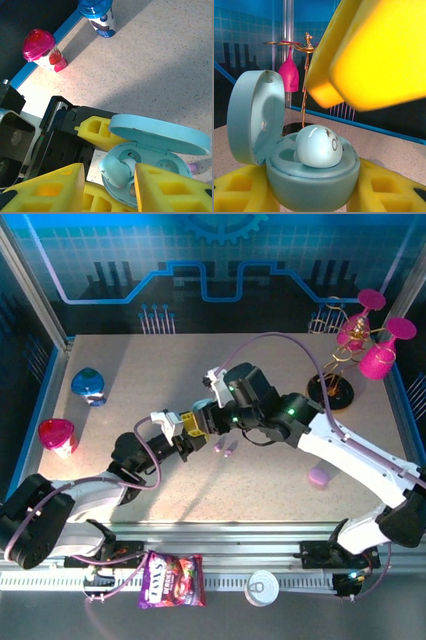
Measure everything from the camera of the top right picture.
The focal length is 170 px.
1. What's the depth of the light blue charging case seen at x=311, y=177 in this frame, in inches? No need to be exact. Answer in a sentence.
The light blue charging case seen at x=311, y=177 lies at roughly 2 inches from the camera.
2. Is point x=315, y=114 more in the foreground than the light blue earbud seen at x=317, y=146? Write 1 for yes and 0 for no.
0
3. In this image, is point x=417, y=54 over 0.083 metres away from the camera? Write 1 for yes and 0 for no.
0
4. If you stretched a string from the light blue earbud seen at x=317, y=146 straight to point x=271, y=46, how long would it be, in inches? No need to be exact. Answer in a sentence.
Taking depth into account, the light blue earbud seen at x=317, y=146 and point x=271, y=46 are 31 inches apart.
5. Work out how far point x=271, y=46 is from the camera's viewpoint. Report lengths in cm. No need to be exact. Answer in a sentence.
The estimated depth of point x=271, y=46 from the camera is 77 centimetres.
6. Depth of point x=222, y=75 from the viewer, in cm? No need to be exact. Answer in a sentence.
The range from the camera to point x=222, y=75 is 59 centimetres.
